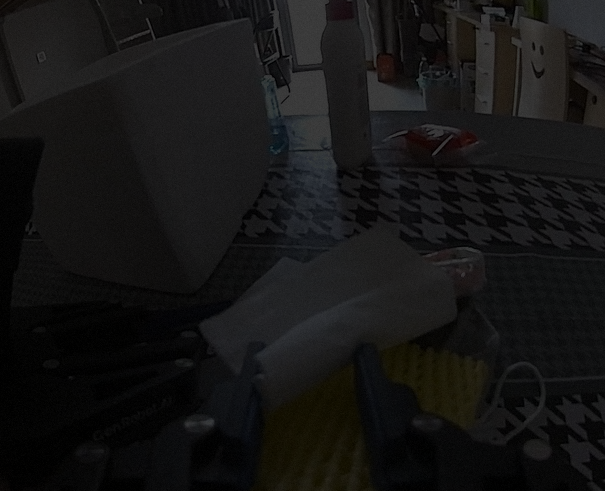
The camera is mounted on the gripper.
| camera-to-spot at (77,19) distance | 89.2 inches |
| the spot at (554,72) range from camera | 30.4 inches |
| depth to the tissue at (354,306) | 5.1 inches |
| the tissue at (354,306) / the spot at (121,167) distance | 5.9 inches |
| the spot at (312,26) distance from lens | 131.6 inches |
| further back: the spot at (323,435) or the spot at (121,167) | the spot at (121,167) |
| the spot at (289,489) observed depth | 3.4 inches |
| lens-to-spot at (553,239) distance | 9.6 inches |
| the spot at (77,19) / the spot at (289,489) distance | 138.1 inches |
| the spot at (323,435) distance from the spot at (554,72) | 43.5 inches |
